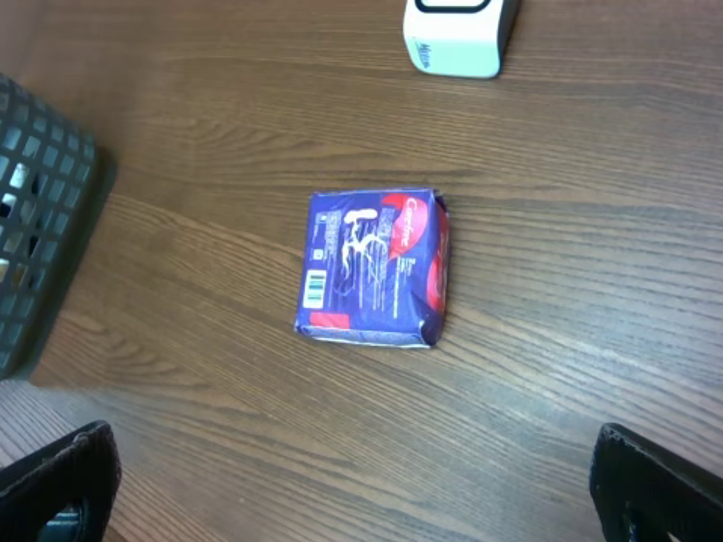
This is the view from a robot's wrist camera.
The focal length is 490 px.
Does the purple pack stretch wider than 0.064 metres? yes
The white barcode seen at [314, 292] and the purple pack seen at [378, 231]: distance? In the real scene, the white barcode seen at [314, 292] and the purple pack seen at [378, 231] are separated by 0.076 metres, point to point.
